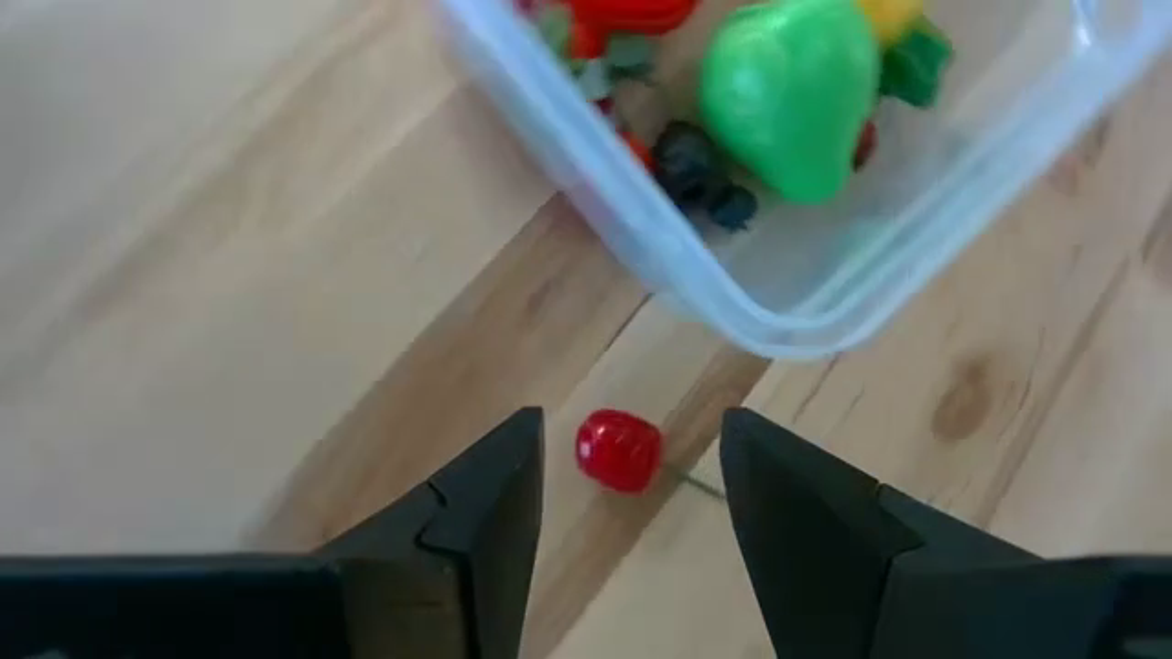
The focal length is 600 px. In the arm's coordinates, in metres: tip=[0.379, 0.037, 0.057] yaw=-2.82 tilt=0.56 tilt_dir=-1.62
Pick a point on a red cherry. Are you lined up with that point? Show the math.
Red cherry: pixel (619, 440)
Going straight down, the gripper lands at: (585, 437)
Gap right in the picture ≈ 0.008 m
Gap up in the picture ≈ -0.001 m
Picture right, in the arm's axes = (cos(yaw), sin(yaw)) = (cos(-2.82), sin(-2.82)) = (-0.949, -0.316)
Picture up, in the arm's axes = (-sin(yaw), cos(yaw)) = (0.316, -0.949)
Move = gap right · picture right + gap up · picture up = 0.008 · (-0.949, -0.316) + (-0.001) · (0.316, -0.949) = (-0.008, -0.002) m
Target = tip + move = (0.379, 0.037) + (-0.008, -0.002) = (0.371, 0.035) m
Length of the move = √((-0.008)² + (-0.002)²) = 0.008 m
Lined up (within 0.02 m)? 0.008 < 0.02, so yes
